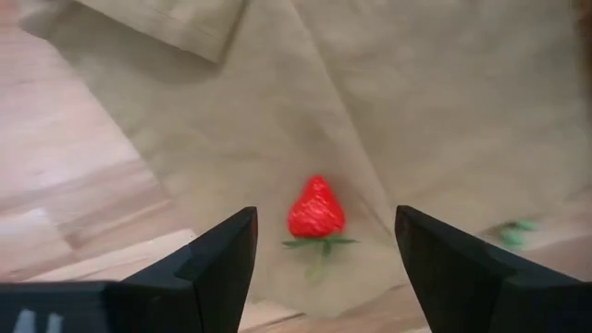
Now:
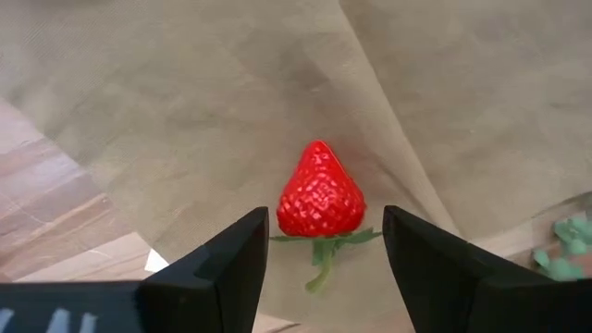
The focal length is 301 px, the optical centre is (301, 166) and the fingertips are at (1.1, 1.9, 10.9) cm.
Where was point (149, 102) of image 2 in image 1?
[209, 141]
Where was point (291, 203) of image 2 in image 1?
[296, 214]
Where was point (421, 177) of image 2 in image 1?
[385, 205]
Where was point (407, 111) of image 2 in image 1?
[377, 161]
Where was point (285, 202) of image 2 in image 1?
[292, 213]
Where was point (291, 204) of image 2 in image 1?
[296, 215]
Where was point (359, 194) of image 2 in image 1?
[342, 212]
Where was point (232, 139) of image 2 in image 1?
[263, 169]
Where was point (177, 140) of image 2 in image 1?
[225, 167]
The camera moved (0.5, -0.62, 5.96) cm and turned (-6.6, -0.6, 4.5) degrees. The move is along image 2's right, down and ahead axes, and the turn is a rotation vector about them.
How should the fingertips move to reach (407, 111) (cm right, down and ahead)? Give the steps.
Same point in image 1: (377, 161)
Lens distortion: small
Without the rotation = (377, 161) rotated by (6.6, 0.6, -4.5) degrees = (379, 120)
Shift in x = 379 - 407 = -28 px
Pixels from centre = 379 - 301 = 78 px
Depth = (focal length * move right - pixels from centre * move ahead) / shift = (301 * 0.5 - 78 * 5.96) / (-28) = (150.5 - 464.88) / (-28) = -314.38 / (-28) = 11.2 cm
Right of the camera = (x - centre x) * depth / focal length = (407 - 301) * 11.2 / 301 = 3.9 cm
Down from the camera = (y - centre y) * depth / focal length = (111 - 166) * 11.2 / 301 = -2.0 cm
From the fingertips = (right, down, depth) - fingertips = (3.9, -2.0, 11.2) - (1.1, 1.9, 10.9) = (2.8, -3.9, 0.3) cm
Would the fingertips close on that exact spot? no
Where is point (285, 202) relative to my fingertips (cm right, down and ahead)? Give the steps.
Same point in image 1: (292, 213)
Lens distortion: small
Without the rotation = (292, 213) rotated by (6.6, 0.6, -4.5) degrees = (298, 178)
Shift in y = 178 - 202 = -24 px
Pixels from centre = 178 - 166 = 12 px
Depth = (focal length * move down - pixels from centre * move ahead) / shift = (301 * (-0.62) - 12 * 5.96) / (-24) = (-186.62 - 71.52) / (-24) = -258.14 / (-24) = 10.8 cm
Right of the camera = (x - centre x) * depth / focal length = (285 - 301) * 10.8 / 301 = -0.6 cm
Down from the camera = (y - centre y) * depth / focal length = (202 - 166) * 10.8 / 301 = 1.3 cm
From the fingertips = (right, down, depth) - fingertips = (-0.6, 1.3, 10.8) - (1.1, 1.9, 10.9) = (-1.7, -0.6, -0.1) cm
Would the fingertips close on that exact spot? yes
